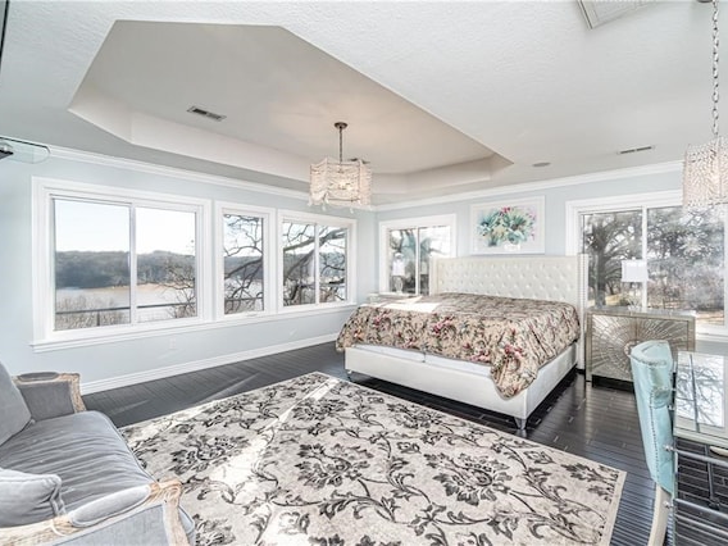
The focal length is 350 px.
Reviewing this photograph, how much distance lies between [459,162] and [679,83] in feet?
9.92

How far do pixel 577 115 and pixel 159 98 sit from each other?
11.4 feet

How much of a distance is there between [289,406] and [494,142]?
318 centimetres

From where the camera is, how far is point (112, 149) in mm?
3672

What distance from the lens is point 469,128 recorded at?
116 inches

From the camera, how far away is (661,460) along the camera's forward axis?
1460mm

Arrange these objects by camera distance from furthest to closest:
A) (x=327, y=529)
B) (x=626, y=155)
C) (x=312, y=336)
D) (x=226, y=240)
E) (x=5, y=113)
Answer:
(x=312, y=336) > (x=226, y=240) > (x=626, y=155) > (x=5, y=113) > (x=327, y=529)

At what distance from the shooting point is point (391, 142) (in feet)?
13.8

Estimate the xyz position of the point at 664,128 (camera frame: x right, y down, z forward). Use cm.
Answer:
(257, -123, 286)

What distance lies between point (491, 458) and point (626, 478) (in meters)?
0.81

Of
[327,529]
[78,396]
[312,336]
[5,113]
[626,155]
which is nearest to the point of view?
[327,529]

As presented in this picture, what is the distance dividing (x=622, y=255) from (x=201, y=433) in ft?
16.4

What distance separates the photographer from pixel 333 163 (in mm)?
3413

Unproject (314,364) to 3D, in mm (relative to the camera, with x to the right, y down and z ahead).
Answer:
(-655, 1239, 4769)

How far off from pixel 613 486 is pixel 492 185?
13.1 ft

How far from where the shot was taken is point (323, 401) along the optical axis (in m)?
3.45

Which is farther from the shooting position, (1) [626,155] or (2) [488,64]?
(1) [626,155]

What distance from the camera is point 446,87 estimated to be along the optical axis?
2253 mm

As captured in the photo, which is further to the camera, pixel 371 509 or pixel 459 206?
pixel 459 206

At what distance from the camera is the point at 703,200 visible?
1.81 meters

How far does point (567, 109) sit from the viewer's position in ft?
8.40

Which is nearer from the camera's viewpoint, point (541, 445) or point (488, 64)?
point (488, 64)

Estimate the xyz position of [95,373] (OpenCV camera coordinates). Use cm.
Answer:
(-288, 108, 391)
